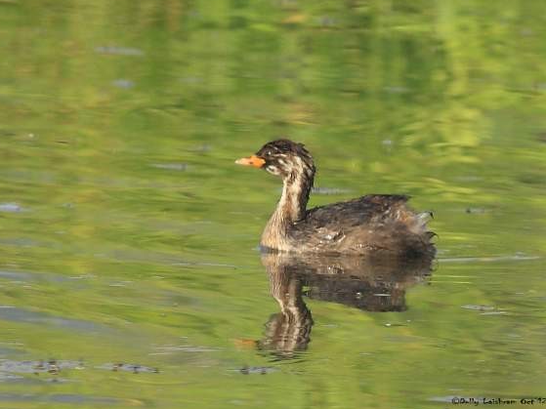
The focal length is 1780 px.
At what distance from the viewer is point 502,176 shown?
16976 millimetres

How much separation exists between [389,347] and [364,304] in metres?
1.45

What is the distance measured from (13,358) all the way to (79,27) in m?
13.7

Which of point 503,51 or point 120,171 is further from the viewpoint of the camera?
point 503,51

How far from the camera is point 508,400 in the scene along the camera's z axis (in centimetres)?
976

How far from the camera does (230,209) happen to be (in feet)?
50.2

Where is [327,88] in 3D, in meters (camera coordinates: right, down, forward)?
(0.64, -1.37, 20.93)

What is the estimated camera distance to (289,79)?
70.0ft

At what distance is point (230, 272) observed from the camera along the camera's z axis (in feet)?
43.0

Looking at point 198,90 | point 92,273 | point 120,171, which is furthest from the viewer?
point 198,90

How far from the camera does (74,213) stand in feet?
47.9

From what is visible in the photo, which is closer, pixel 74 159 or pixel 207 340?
pixel 207 340

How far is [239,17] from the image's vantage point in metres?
24.7

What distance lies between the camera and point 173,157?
17085 millimetres

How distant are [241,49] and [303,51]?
2.62 feet

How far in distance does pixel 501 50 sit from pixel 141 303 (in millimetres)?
12812

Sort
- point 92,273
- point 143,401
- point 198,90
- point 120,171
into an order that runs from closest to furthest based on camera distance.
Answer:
1. point 143,401
2. point 92,273
3. point 120,171
4. point 198,90

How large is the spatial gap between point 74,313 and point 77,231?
274 centimetres

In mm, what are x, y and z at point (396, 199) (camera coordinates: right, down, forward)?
(1008, -40, 14558)

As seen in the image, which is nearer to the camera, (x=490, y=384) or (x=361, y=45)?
(x=490, y=384)

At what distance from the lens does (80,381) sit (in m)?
9.67

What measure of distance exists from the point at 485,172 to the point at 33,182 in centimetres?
444

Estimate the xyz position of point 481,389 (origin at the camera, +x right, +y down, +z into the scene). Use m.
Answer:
(1.17, 1.04, 9.97)
